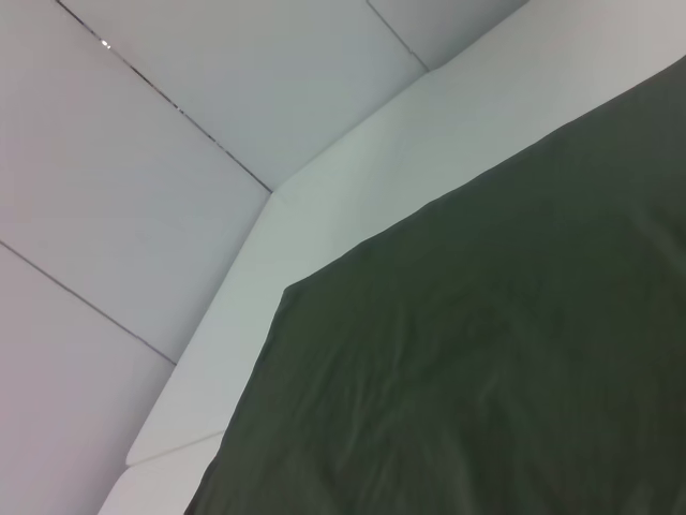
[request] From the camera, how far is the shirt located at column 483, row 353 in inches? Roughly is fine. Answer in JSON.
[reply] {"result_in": 17}
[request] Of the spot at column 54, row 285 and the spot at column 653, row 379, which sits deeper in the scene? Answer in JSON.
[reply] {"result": "spot at column 54, row 285"}
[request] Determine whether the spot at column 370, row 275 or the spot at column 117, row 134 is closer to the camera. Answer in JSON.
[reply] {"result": "spot at column 370, row 275"}
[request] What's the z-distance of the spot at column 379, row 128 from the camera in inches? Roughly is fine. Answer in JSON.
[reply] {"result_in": 38}
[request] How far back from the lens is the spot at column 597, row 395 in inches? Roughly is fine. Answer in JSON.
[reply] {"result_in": 14}
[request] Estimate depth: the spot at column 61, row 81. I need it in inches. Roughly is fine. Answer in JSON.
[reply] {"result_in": 38}
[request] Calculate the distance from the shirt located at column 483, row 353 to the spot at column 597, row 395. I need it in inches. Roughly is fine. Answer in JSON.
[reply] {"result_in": 4}
